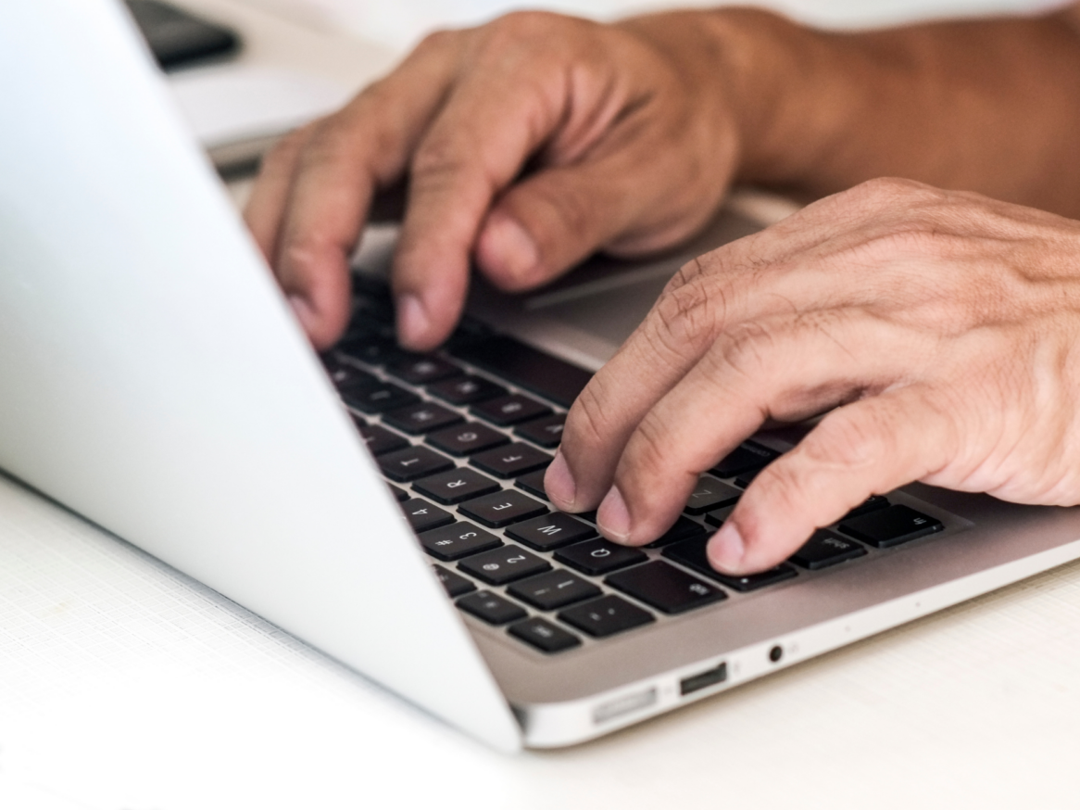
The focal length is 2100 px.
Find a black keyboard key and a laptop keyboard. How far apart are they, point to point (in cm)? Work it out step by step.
Black keyboard key: at (524, 366), depth ≈ 65.4 cm
Laptop keyboard: at (507, 514), depth ≈ 54.6 cm
Difference in the image plane ≈ 4.1 cm
Depth difference = 65.4 − 54.6 = 10.8 cm
Straight-line distance = √(difference in the image plane² + depth difference²) = √(4.1² + 10.8²) = 11.6 cm
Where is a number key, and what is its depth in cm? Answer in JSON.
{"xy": [503, 564], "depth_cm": 51.8}
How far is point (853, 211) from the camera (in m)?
0.585
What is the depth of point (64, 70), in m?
0.430
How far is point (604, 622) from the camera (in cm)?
48.9
